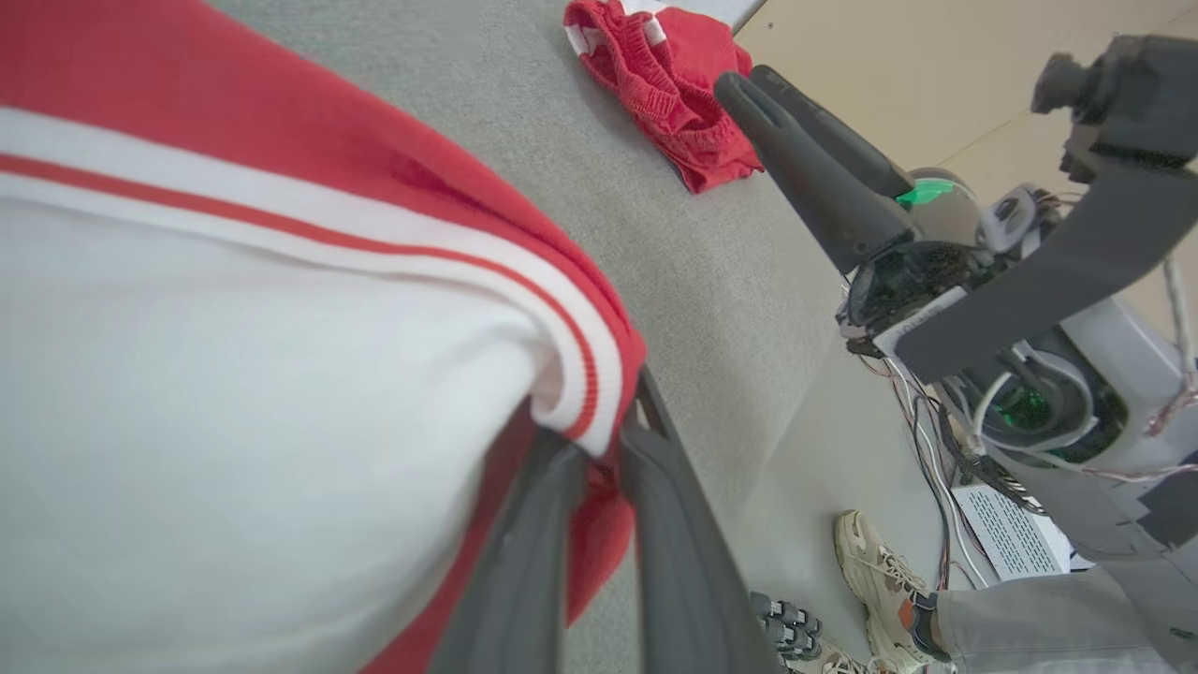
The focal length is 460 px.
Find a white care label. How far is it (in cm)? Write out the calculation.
Position in the image: (950, 298)
Edge pixels: (881, 351), (947, 291)
Apparent size = sqrt((947 - 881)**2 + (351 - 291)**2) = 89 px
Actual size ~ 2.5 cm
Depth = focal length * actual size / apparent size = 460 * 2.5 / 89 = 12.9 cm
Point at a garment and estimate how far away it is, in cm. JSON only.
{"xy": [655, 50], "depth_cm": 29.7}
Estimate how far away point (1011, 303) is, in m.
0.12
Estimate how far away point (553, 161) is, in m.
0.27
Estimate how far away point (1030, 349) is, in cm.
13.5
